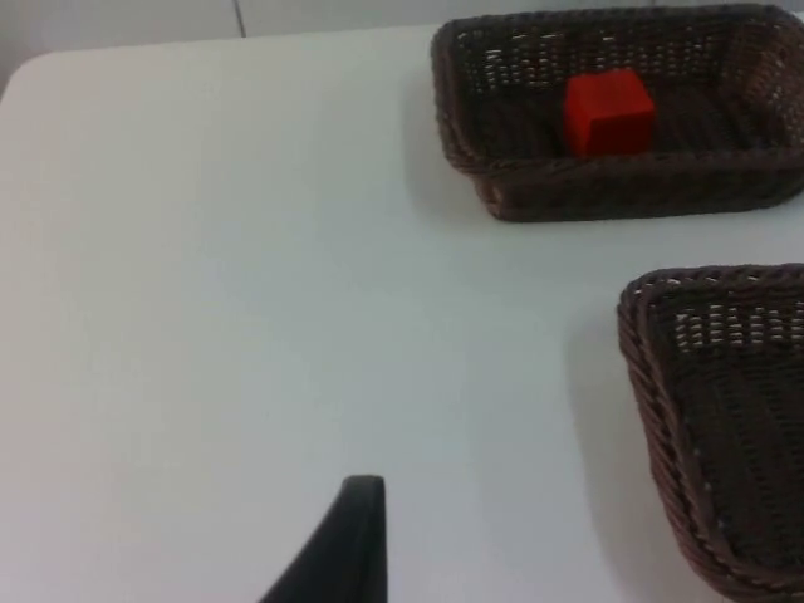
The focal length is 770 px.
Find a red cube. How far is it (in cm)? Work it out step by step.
Pixel: (606, 113)
Endpoints: (564, 116), (654, 109)
Size in pixels = sqrt((654 - 564)^2 + (116 - 109)^2) = 90 px
Physical size: about 6.6 cm
Depth = focal length * physical size / size in pixels = 770 * 6.6 / 90 = 56.5 cm
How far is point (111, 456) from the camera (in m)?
0.454
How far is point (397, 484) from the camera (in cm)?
43.6
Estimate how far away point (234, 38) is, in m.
0.745
